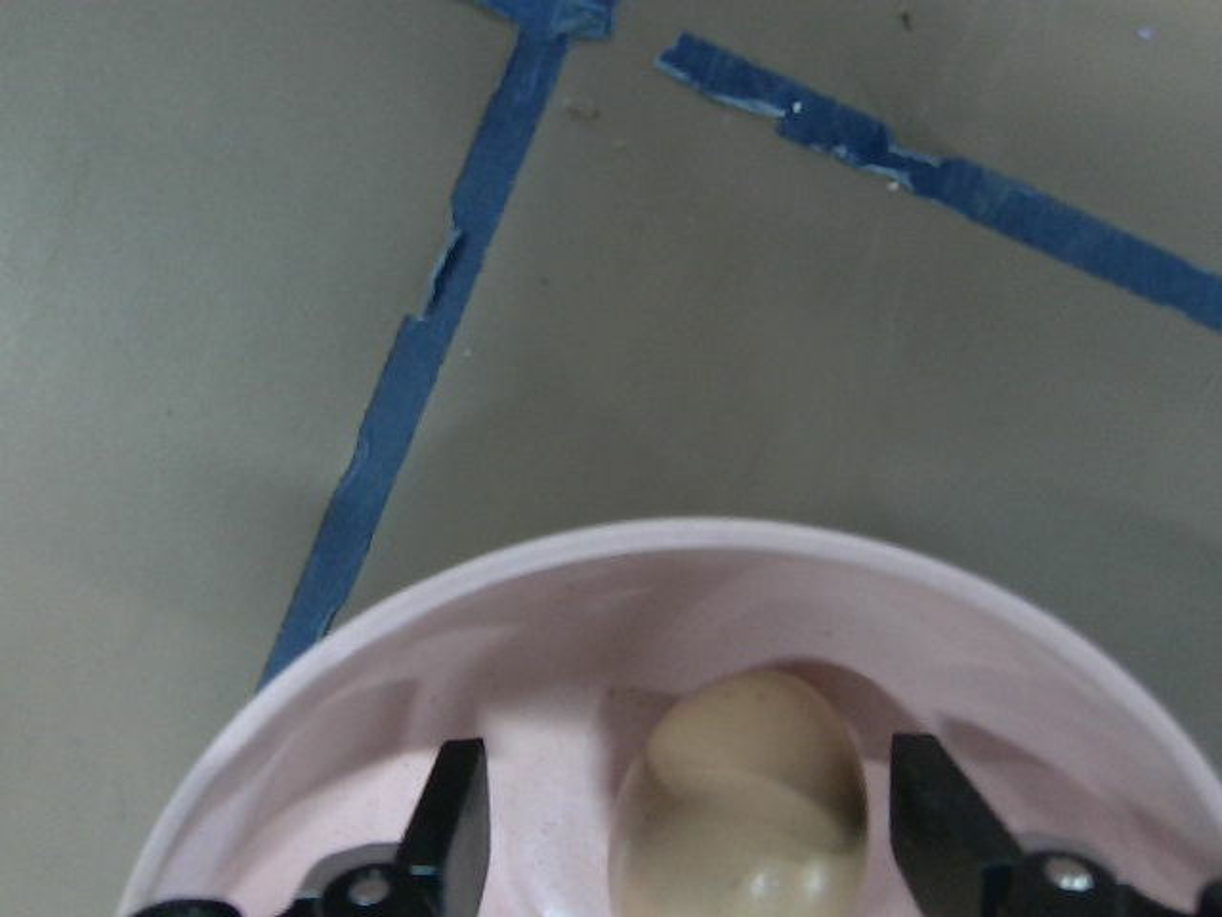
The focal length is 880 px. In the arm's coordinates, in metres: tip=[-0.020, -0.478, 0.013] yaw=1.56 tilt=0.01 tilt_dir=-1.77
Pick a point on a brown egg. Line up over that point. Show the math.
Brown egg: at (739, 812)
Where the gripper would land: (684, 778)
Error right in the image ≈ 0.009 m
Error up in the image ≈ -0.002 m
Image right, in the arm's axes = (cos(yaw), sin(yaw)) = (cos(1.56), sin(1.56)) = (0.011, 1.000)
Image up, in the arm's axes = (-sin(yaw), cos(yaw)) = (-1.000, 0.011)
Move = error right · image right + error up · image up = 0.009 · (0.011, 1.000) + (-0.002) · (-1.000, 0.011) = (0.002, 0.009) m
Target = tip + move = (-0.020, -0.478) + (0.002, 0.009) = (-0.018, -0.469) m
Distance to move = √(0.002² + 0.009²) = 0.009 m
Already lined up (within 0.02 m)? 0.009 < 0.02, so yes
